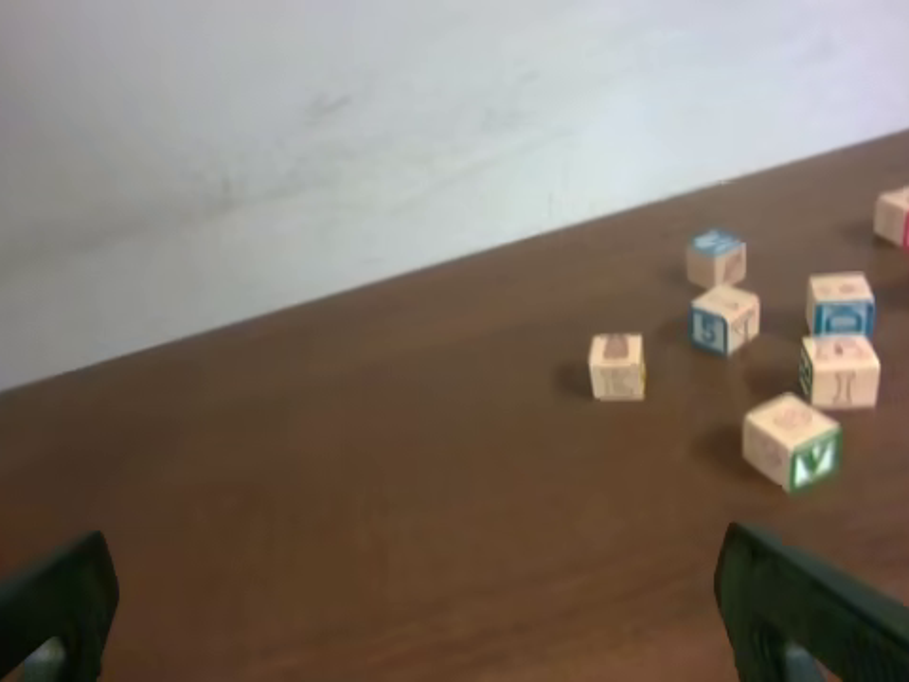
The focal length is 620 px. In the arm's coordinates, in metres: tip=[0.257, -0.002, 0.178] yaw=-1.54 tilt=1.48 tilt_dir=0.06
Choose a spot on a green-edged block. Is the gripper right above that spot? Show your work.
Green-edged block: at (792, 442)
Spot straight below the gripper: below the image
Error right in the image ≈ 0.143 m
Error up in the image ≈ 0.163 m
Image right, in the arm's axes = (cos(yaw), sin(yaw)) = (cos(-1.54), sin(-1.54)) = (0.031, -1.000)
Image up, in the arm's axes = (-sin(yaw), cos(yaw)) = (1.000, 0.031)
Move = error right × image right + error up × image up = 0.143 × (0.031, -1.000) + 0.163 × (1.000, 0.031) = (0.167, -0.138) m
Goal = tip + move = (0.257, -0.002) + (0.167, -0.138) = (0.424, -0.140) m
Distance to move = √(0.167² + (-0.138)²) = 0.217 m
Lined up (within 0.02 m)? 0.217 ≥ 0.02, so no
